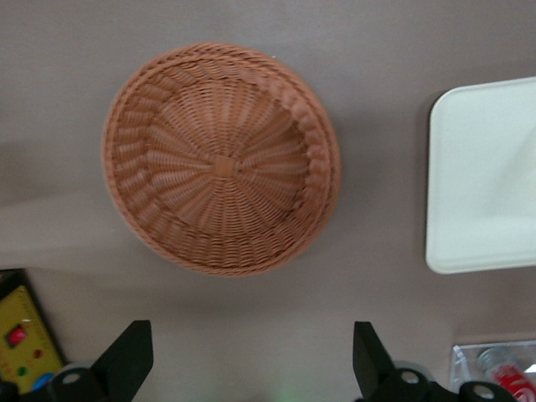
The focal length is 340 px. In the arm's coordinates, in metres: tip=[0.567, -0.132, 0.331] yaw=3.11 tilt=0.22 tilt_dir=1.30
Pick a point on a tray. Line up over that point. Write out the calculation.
Tray: pixel (482, 177)
Going straight down, the gripper lands at: (282, 168)
Error right in the picture ≈ 0.271 m
Error up in the picture ≈ -0.012 m
Picture right, in the arm's axes = (cos(yaw), sin(yaw)) = (cos(3.11), sin(3.11)) = (-1.000, 0.032)
Picture up, in the arm's axes = (-sin(yaw), cos(yaw)) = (-0.032, -1.000)
Move = error right · picture right + error up · picture up = 0.271 · (-1.000, 0.032) + (-0.012) · (-0.032, -1.000) = (-0.271, 0.021) m
Target = tip + move = (0.567, -0.132) + (-0.271, 0.021) = (0.296, -0.111) m
Length of the move = √((-0.271)² + 0.021²) = 0.272 m
Lined up before the move (within 0.02 m)? 0.272 ≥ 0.02, so no
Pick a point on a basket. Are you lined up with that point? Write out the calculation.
Basket: pixel (221, 159)
Going straight down, the gripper lands at: (282, 168)
Error right in the picture ≈ -0.081 m
Error up in the picture ≈ 0.012 m
Picture right, in the arm's axes = (cos(yaw), sin(yaw)) = (cos(3.11), sin(3.11)) = (-1.000, 0.032)
Picture up, in the arm's axes = (-sin(yaw), cos(yaw)) = (-0.032, -1.000)
Move = error right · picture right + error up · picture up = -0.081 · (-1.000, 0.032) + 0.012 · (-0.032, -1.000) = (0.081, -0.015) m
Target = tip + move = (0.567, -0.132) + (0.081, -0.015) = (0.648, -0.147) m
Length of the move = √(0.081² + (-0.015)²) = 0.082 m
Lined up (within 0.02 m)? 0.082 ≥ 0.02, so no
